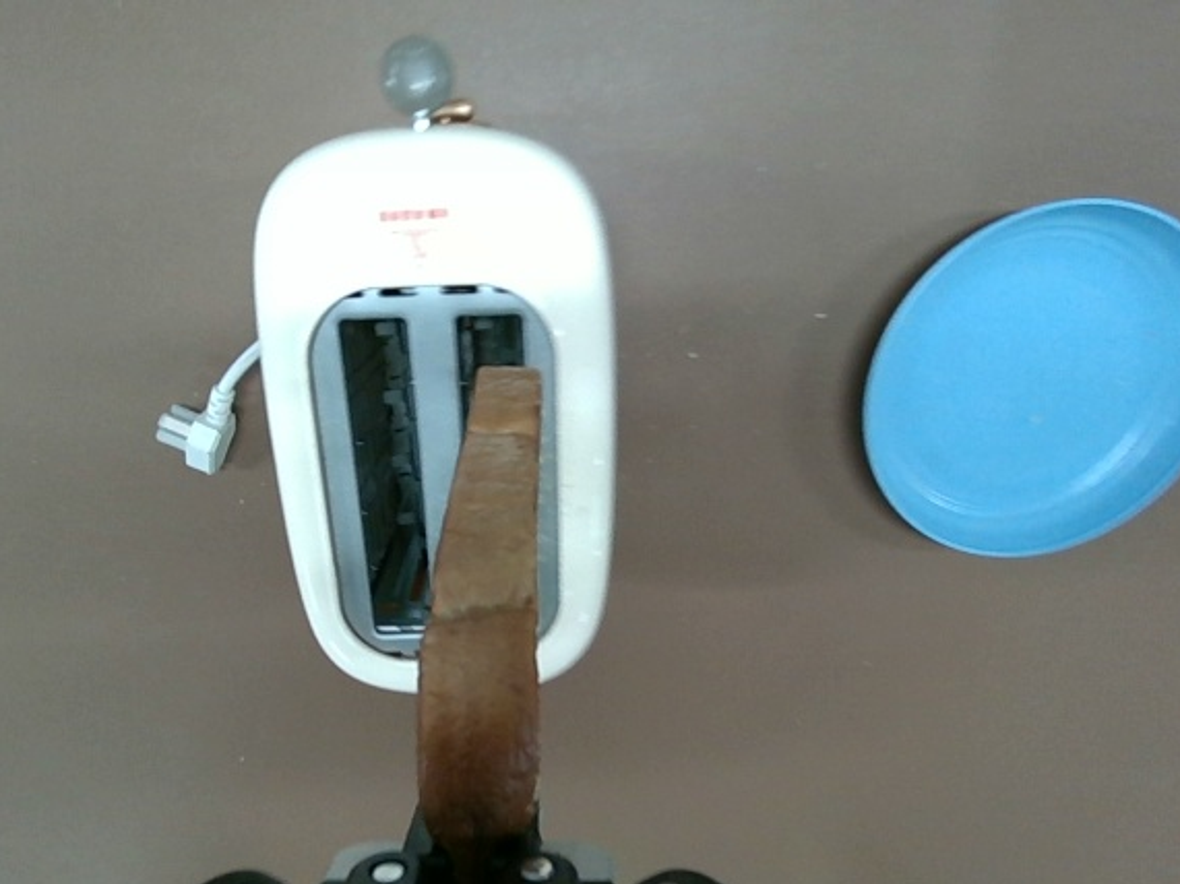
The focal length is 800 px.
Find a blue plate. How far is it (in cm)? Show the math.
Location: (1028, 383)
Opposite edges: (1025, 211), (1025, 554)
Apparent span = 554 - 211 = 343 px
Physical span ≈ 19.6 cm
Depth = focal length * physical span / apparent span = 800 * 19.6 / 343 = 45.7 cm
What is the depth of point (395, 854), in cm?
12.1
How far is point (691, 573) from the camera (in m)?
0.501
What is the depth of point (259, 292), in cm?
28.1
